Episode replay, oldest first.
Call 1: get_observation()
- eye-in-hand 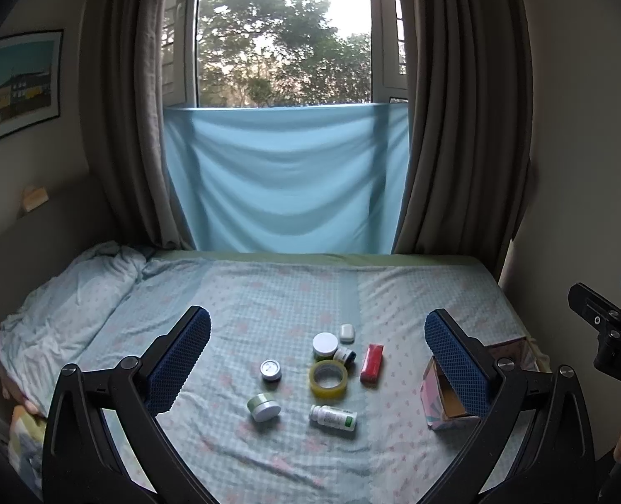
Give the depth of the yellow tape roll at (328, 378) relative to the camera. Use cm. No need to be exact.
62
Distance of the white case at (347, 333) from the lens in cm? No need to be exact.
72
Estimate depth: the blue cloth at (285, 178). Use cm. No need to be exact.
117
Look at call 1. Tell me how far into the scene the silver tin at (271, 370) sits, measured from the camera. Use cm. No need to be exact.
60
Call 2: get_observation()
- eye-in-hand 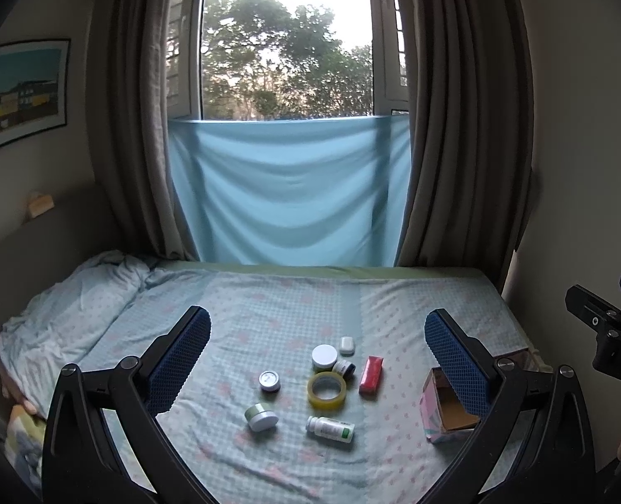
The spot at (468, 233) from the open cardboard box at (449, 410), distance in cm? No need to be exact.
79
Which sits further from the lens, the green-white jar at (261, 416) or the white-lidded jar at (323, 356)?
white-lidded jar
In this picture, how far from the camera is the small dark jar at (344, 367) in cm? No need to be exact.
61
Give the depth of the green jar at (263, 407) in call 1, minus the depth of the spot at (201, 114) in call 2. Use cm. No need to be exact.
-59
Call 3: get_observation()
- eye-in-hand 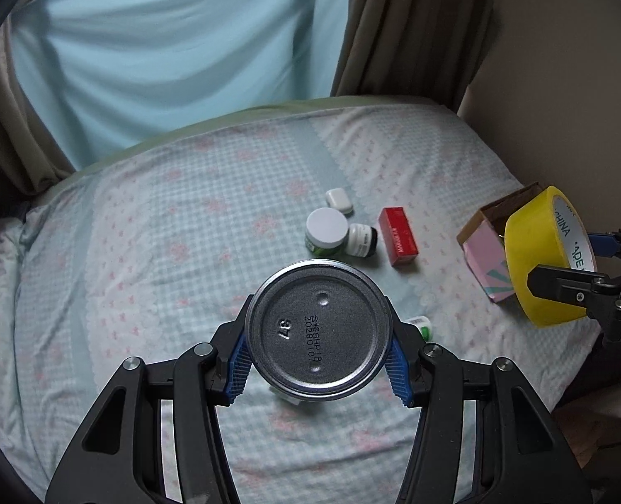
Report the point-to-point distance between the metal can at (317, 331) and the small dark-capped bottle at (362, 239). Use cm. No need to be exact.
34
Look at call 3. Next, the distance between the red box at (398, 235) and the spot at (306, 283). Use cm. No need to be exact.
37
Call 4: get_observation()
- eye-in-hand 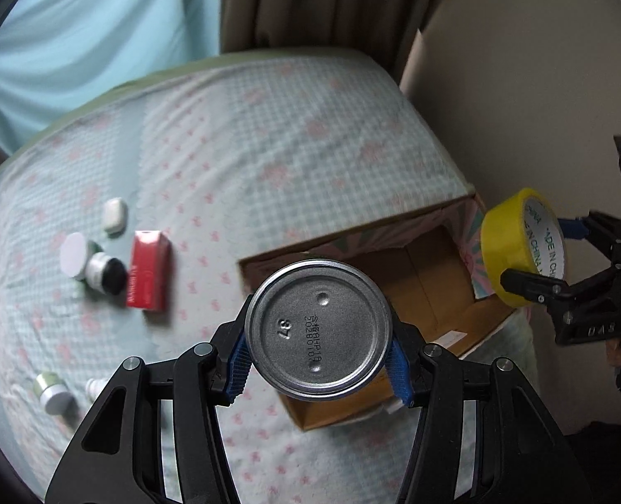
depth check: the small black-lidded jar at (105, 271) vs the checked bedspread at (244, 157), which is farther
checked bedspread
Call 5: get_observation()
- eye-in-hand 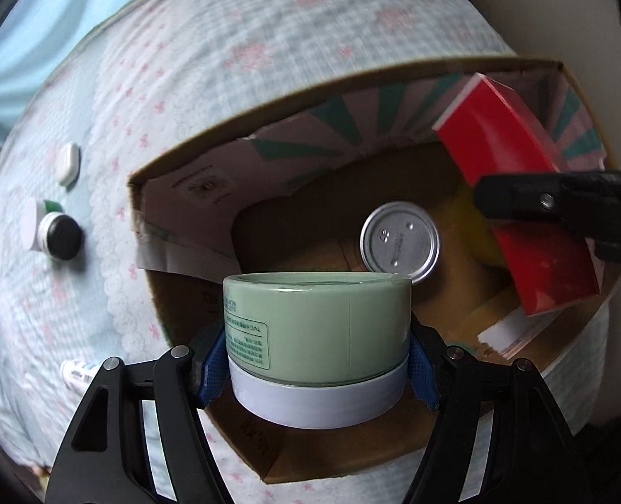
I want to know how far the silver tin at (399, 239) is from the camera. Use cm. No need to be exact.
15
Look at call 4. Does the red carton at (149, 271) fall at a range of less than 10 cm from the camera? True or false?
False
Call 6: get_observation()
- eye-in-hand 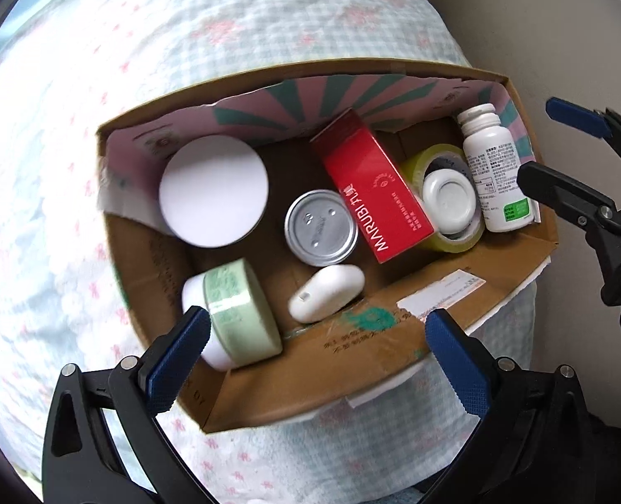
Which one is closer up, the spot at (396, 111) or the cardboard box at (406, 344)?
cardboard box at (406, 344)
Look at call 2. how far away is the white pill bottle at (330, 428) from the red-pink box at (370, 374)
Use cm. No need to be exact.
19
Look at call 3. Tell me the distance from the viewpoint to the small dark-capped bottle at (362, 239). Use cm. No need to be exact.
41
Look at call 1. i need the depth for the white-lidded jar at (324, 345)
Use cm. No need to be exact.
65
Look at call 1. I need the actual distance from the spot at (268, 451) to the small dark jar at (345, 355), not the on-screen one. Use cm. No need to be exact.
32
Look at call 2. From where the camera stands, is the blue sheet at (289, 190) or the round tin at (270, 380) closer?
round tin
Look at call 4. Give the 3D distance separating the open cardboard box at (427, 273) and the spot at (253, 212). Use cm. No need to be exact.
27
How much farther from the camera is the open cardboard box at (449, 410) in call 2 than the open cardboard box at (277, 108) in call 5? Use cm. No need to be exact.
38
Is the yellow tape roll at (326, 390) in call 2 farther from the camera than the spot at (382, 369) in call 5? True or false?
True
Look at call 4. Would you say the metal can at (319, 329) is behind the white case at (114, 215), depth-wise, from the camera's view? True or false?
False
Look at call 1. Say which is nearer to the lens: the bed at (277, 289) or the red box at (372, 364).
red box
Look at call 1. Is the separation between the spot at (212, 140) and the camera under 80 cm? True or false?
False
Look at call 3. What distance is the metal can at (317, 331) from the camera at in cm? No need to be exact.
9
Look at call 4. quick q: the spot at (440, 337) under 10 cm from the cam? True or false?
False
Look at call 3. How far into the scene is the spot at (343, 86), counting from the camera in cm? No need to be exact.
75
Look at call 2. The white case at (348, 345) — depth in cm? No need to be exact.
71
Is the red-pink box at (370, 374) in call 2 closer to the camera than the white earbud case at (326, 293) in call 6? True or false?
False
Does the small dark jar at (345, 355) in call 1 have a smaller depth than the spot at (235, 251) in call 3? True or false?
False
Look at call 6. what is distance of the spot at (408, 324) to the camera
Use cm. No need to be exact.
15
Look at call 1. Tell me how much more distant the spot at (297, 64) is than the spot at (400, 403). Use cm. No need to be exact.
40
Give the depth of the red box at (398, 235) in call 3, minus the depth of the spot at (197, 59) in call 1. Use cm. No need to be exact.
-47
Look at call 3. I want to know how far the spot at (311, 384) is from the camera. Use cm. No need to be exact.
8
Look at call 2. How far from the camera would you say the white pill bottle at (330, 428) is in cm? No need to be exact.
47
